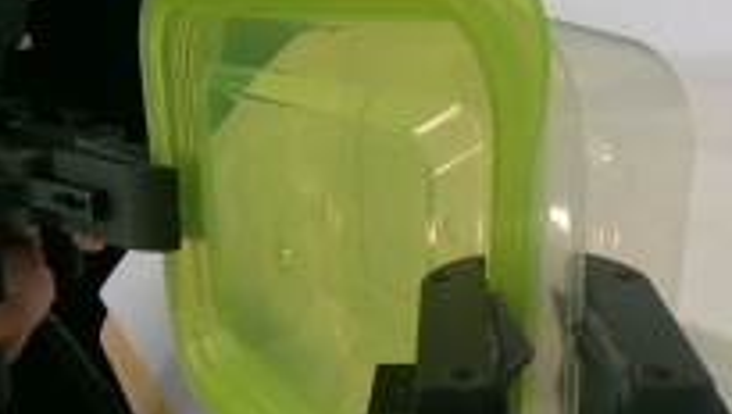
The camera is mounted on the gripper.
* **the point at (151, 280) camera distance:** 0.46 m.
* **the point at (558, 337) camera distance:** 0.09 m.
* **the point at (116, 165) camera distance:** 0.24 m.
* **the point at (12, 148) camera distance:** 0.25 m.
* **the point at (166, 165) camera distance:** 0.25 m.
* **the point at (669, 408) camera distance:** 0.07 m.
